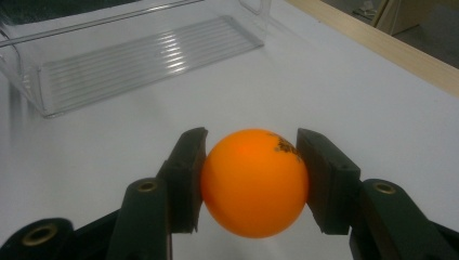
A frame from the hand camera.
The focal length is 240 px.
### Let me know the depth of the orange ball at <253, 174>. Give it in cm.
about 6.4 cm

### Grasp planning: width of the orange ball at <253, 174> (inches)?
about 1.3 in

